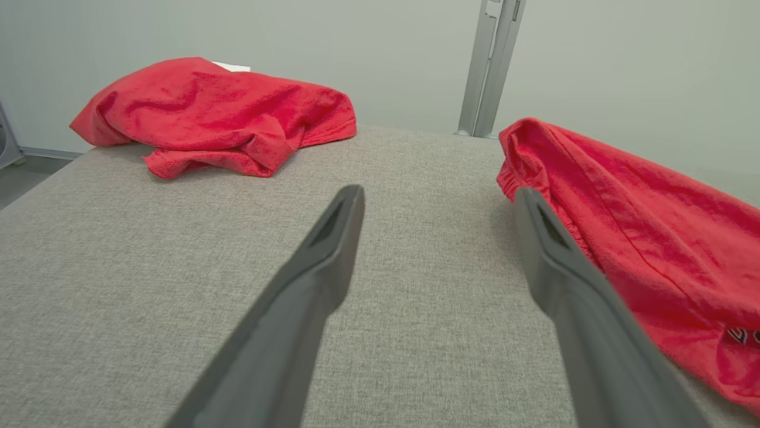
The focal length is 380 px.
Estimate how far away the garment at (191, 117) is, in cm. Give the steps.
Physical span ≈ 27.2 cm
Endpoints: (74, 119), (354, 115)
Span in pixels = √((354 - 74)² + (119 - 115)²) = 280 px
Distance = focal length × physical span / span in pixels = 380 × 27.2 / 280 = 36.9 cm
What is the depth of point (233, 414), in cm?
5.4
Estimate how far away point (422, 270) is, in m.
0.256
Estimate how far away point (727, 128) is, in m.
0.794
